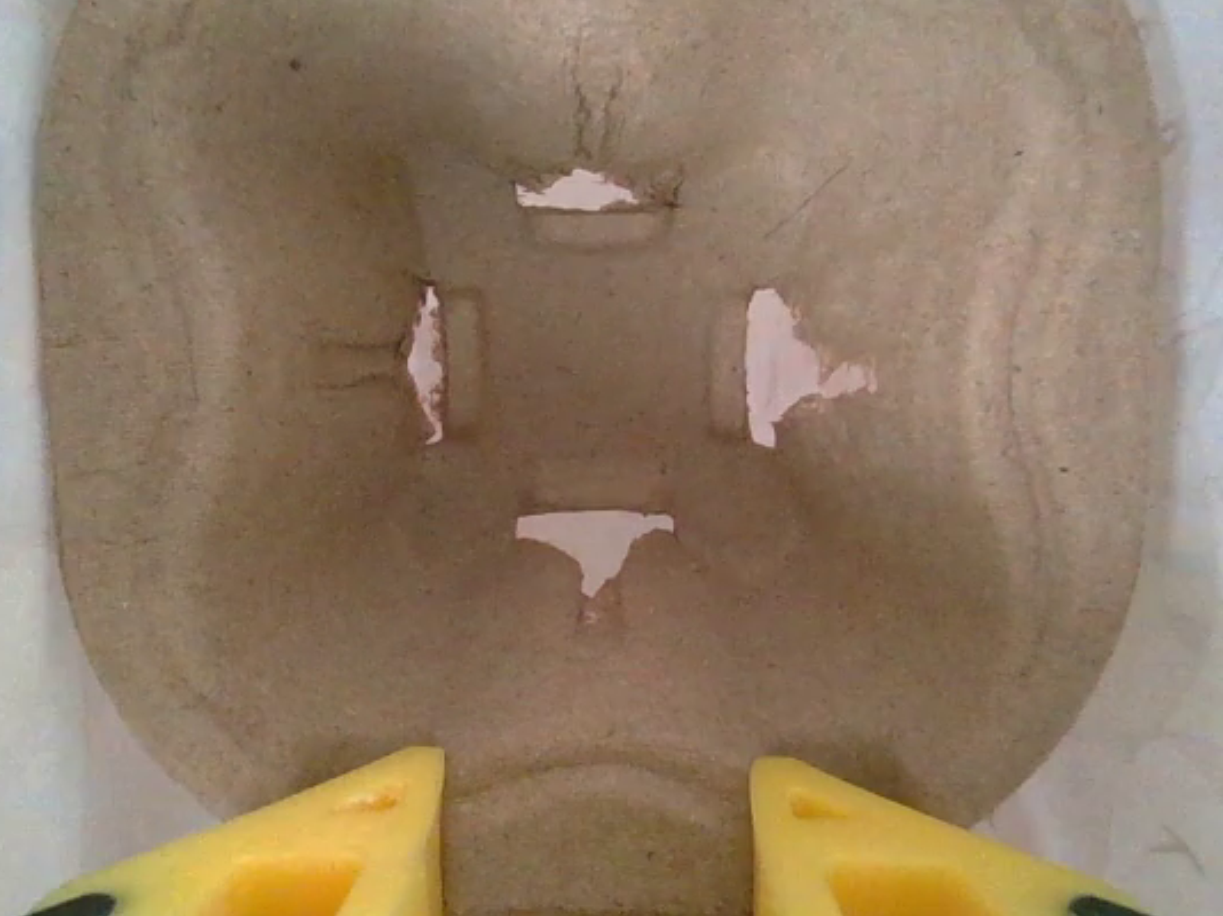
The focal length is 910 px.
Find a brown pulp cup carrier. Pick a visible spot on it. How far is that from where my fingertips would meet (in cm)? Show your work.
Where the fingertips would meet: at (595, 799), depth ≈ 9.3 cm
Brown pulp cup carrier: at (592, 289), depth ≈ 11.6 cm
Ahead = object depth − fingertip depth = 11.6 − 9.3 = 2.3 cm
Right of the fingertips ≈ 0.0 cm
Down from the fingertips ≈ -5.7 cm
Total distance = √(ahead² + right² + down²) = √(2.3² + 0.0² + (-5.7)²) = 6.1 cm
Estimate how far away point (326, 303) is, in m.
0.100
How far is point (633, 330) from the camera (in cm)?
11.7
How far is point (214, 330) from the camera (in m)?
0.087
